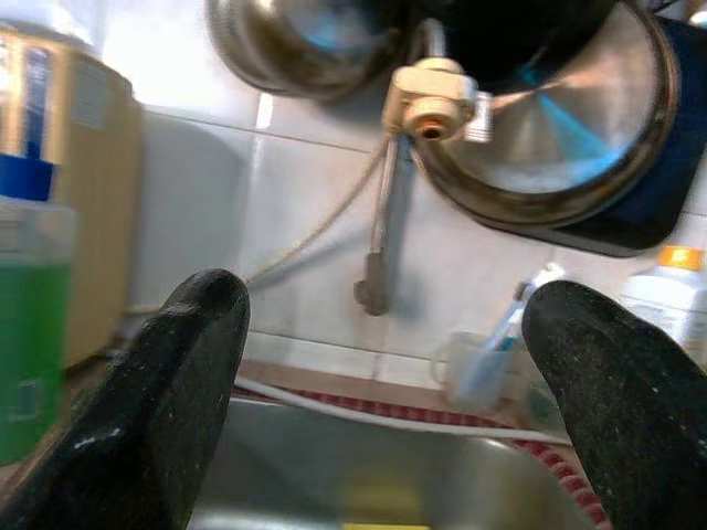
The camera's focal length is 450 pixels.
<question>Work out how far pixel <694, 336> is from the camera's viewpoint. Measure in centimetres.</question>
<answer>The camera is 46.7 cm from pixel <694, 336>.</answer>
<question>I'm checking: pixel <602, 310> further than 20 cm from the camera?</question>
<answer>No.</answer>
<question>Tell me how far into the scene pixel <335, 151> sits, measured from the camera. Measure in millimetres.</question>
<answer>About 527 mm from the camera.</answer>
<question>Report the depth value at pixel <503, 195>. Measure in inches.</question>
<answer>It's 18.6 in away.</answer>
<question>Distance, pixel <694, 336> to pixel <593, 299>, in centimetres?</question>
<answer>roughly 49.7 cm</answer>
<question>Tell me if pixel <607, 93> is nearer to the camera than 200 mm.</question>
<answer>No.</answer>
